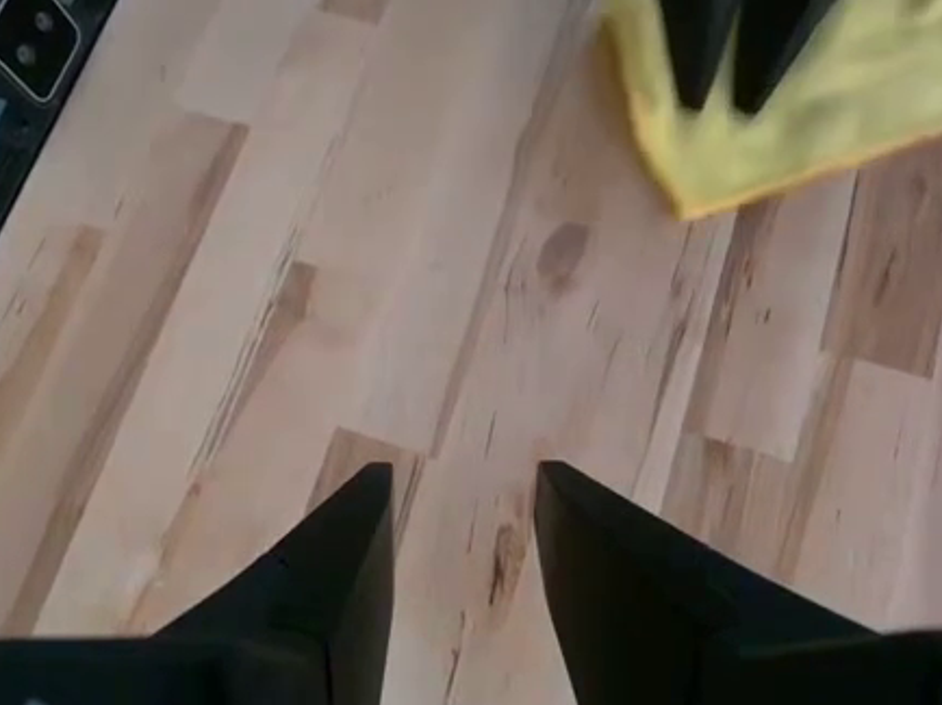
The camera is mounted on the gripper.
What move in the plane normal to the approach direction makes the tool tip face the cloth @ column 936, row 50 head-on? Tell me briefly. Shift it 217 mm to the right and 79 mm up.
How much approach distance remains between the fingertips and the cloth @ column 936, row 50? Tell me briefly. Looks like 231 mm.
